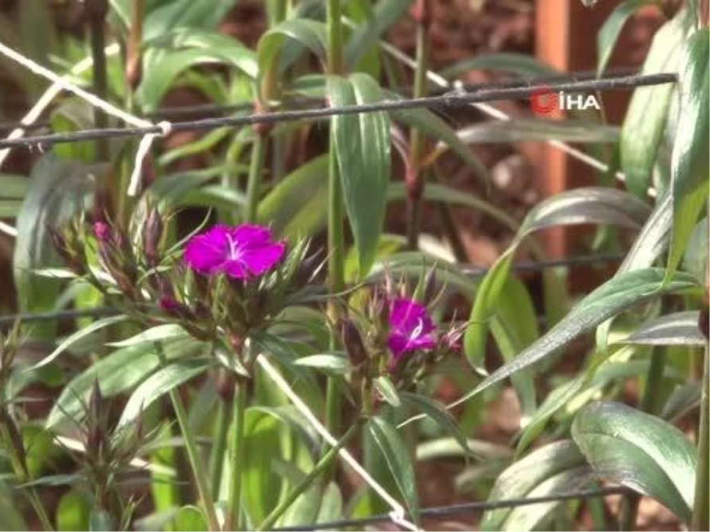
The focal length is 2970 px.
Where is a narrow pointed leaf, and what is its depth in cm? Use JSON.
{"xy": [360, 161], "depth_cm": 94.1}
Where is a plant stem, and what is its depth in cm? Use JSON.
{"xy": [647, 408], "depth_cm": 100.9}
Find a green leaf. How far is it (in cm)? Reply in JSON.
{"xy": [592, 315], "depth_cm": 85.5}
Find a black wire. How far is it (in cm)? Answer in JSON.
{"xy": [464, 509], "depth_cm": 93.6}
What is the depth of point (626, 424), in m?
0.93
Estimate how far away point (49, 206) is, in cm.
100.2
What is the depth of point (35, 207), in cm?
100.2
